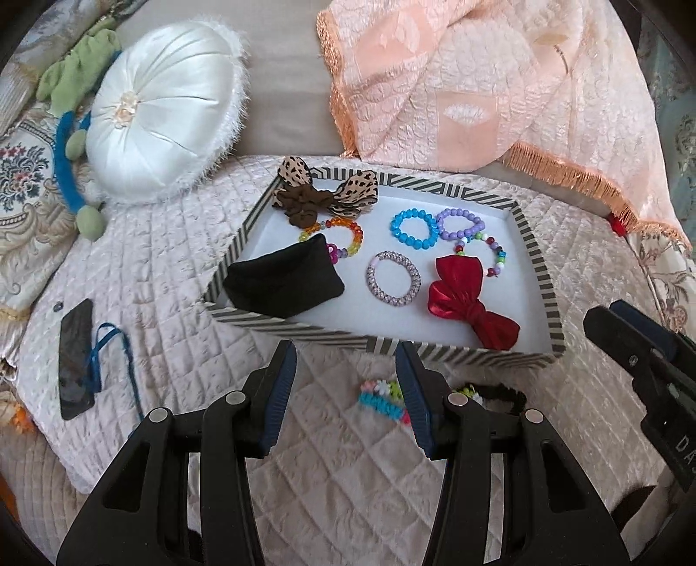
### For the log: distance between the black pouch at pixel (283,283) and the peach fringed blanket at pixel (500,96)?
16.5 inches

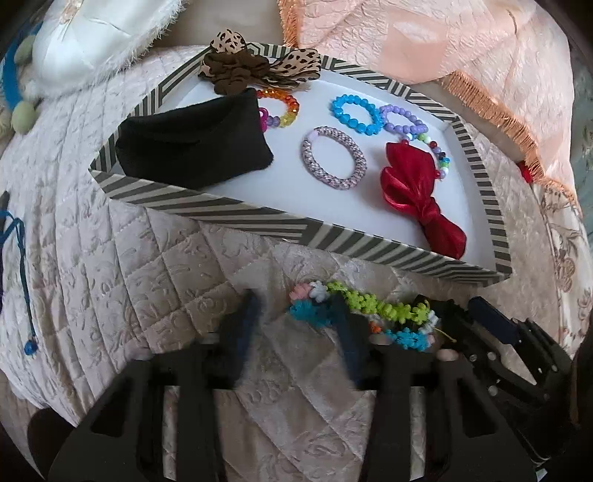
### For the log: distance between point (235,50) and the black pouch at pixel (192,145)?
6.5 inches

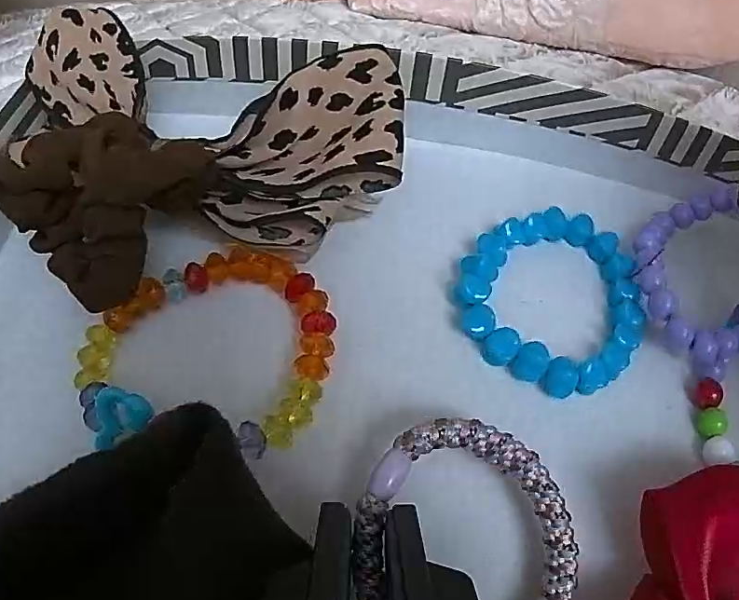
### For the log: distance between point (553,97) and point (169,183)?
4.9 inches

